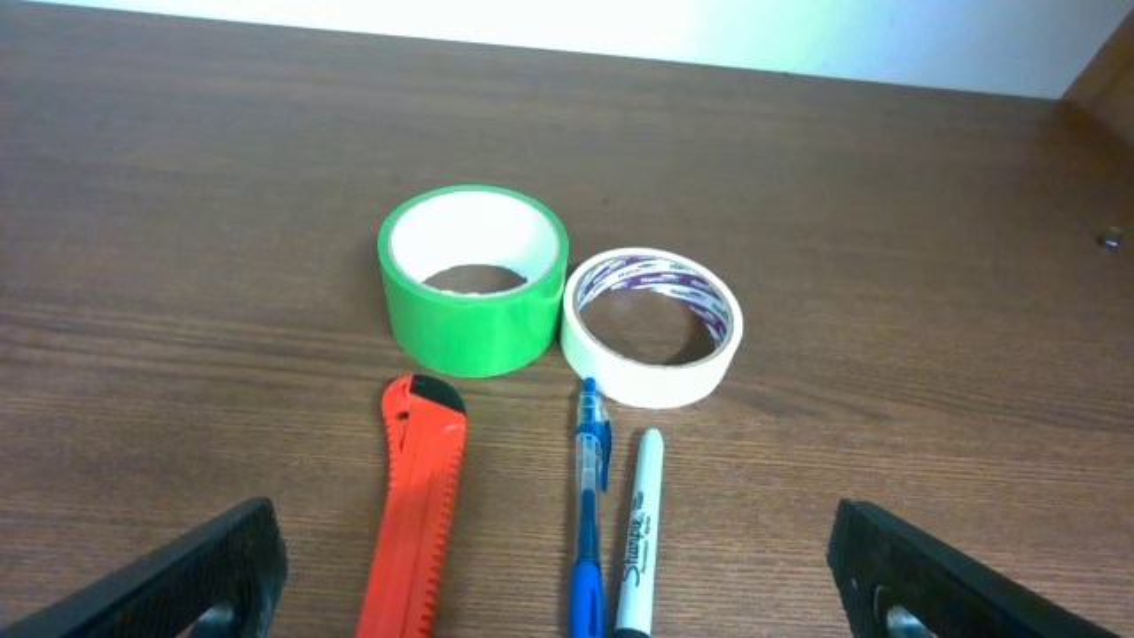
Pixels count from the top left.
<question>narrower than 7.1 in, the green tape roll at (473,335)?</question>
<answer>yes</answer>
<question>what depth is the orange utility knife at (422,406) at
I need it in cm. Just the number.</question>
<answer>24.7</answer>
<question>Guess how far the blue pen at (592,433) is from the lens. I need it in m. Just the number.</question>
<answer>0.255</answer>
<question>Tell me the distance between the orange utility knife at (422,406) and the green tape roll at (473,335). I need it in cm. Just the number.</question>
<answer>3.8</answer>
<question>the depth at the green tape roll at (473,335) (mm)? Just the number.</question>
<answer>258</answer>
